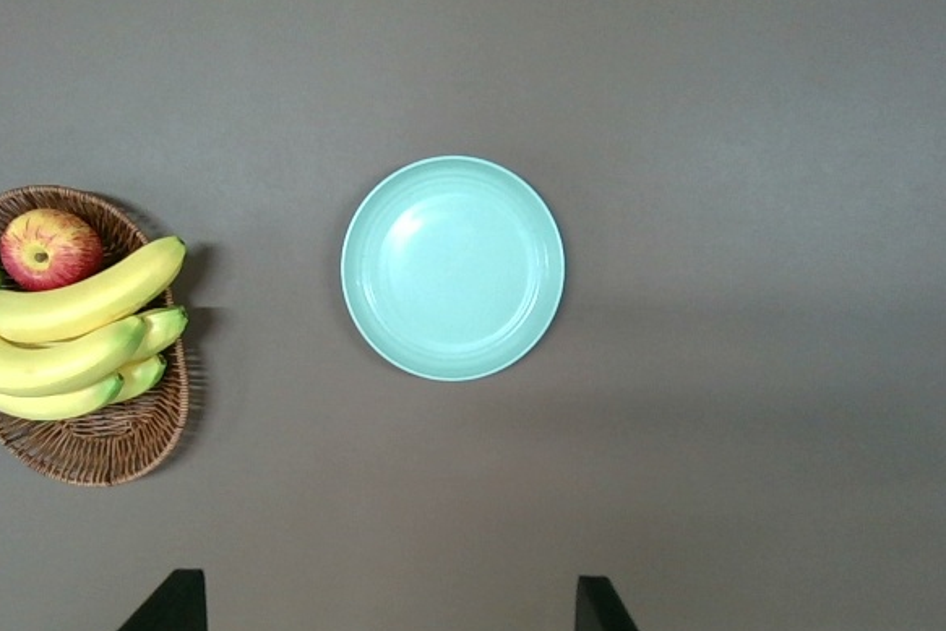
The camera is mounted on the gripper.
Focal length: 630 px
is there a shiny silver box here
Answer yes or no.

No

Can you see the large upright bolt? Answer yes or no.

No

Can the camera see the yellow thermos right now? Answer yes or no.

No

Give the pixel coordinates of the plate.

(453, 268)

